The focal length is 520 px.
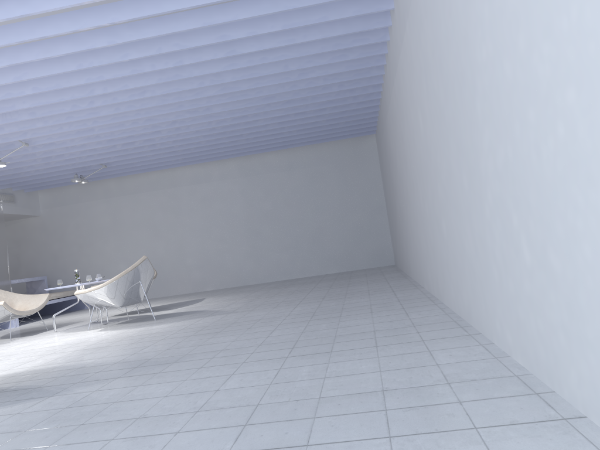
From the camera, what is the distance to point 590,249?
1.29 m

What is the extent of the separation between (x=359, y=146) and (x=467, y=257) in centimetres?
737

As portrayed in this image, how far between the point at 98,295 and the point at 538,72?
17.7ft

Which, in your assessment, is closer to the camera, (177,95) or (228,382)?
(228,382)

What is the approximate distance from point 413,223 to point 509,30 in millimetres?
3803

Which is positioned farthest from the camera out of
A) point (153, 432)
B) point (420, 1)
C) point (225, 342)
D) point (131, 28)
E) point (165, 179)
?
point (165, 179)

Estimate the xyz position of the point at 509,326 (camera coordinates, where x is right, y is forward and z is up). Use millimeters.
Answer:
(881, 2184, -425)

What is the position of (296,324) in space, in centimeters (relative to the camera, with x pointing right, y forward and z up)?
(-3, 405, -78)

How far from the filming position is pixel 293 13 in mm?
4431

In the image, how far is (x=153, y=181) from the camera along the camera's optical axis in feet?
34.4

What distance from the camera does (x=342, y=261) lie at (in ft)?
32.8

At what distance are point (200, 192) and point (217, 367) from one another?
25.5 feet

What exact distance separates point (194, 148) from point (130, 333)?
448 cm

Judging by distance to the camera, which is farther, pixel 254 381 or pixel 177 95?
pixel 177 95

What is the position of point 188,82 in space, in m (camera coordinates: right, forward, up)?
(-1.20, 5.61, 1.54)

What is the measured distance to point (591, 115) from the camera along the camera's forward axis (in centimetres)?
119

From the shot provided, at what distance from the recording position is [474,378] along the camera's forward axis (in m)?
2.01

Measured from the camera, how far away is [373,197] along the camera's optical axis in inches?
392

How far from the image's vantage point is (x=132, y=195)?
10.5 metres

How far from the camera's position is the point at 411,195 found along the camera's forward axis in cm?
524

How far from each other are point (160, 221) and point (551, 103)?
9.71m

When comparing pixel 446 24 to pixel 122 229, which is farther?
pixel 122 229

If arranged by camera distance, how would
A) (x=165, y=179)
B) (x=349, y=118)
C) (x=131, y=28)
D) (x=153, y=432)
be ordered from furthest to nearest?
1. (x=165, y=179)
2. (x=349, y=118)
3. (x=131, y=28)
4. (x=153, y=432)
